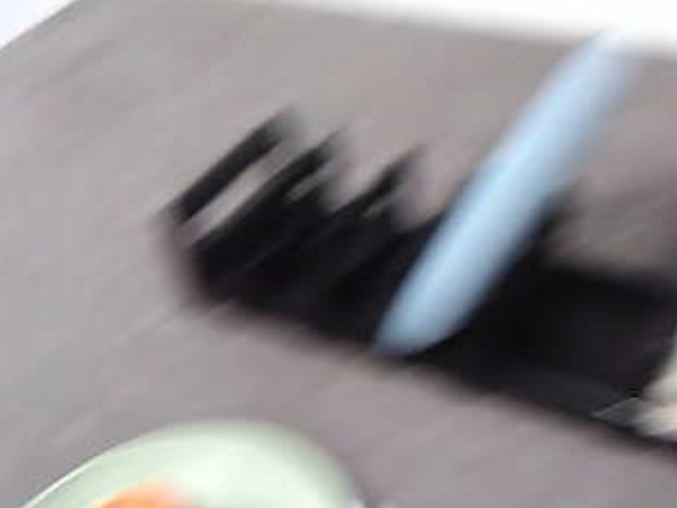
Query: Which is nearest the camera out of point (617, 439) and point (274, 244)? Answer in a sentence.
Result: When point (617, 439) and point (274, 244) are compared by distance to the camera, the closer is point (617, 439).
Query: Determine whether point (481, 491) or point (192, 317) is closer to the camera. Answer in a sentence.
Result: Comparing point (481, 491) with point (192, 317), the nearer to the camera is point (481, 491).
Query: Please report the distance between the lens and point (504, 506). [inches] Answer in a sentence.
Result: In camera coordinates, point (504, 506) has a depth of 20.5 in.
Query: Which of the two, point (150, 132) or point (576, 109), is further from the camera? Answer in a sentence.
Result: Checking point (150, 132) against point (576, 109), the farther from the camera turns out to be point (150, 132).
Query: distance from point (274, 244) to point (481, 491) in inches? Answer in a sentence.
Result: The distance from point (274, 244) to point (481, 491) is 8.8 in.
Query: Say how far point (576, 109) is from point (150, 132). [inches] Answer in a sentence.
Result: distance from point (576, 109) to point (150, 132) is roughly 19.0 in
